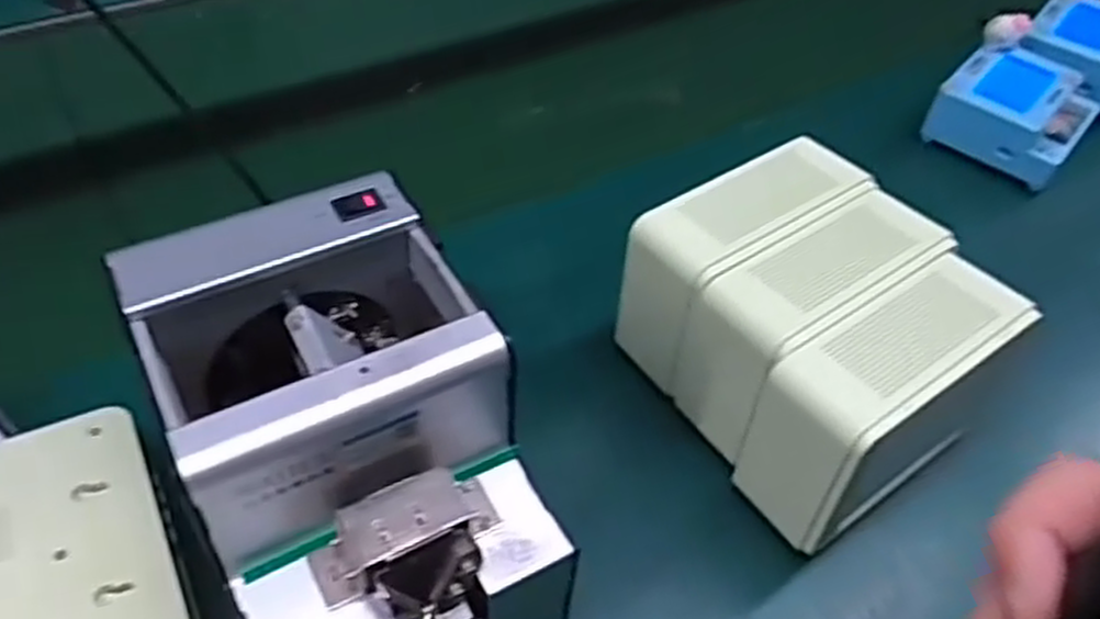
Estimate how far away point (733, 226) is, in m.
0.47
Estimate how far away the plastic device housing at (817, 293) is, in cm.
46.8
